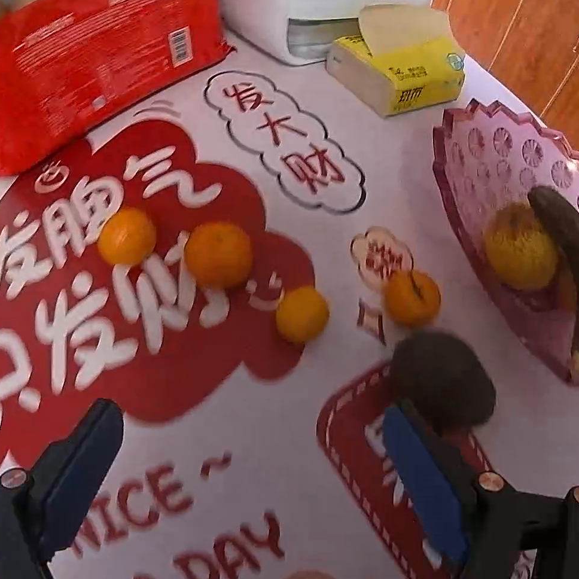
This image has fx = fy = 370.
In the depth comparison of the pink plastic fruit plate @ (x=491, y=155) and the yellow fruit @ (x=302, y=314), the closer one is the yellow fruit.
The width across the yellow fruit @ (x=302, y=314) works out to 34 mm.
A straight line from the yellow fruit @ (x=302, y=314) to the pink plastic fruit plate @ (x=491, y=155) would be 254 mm long.
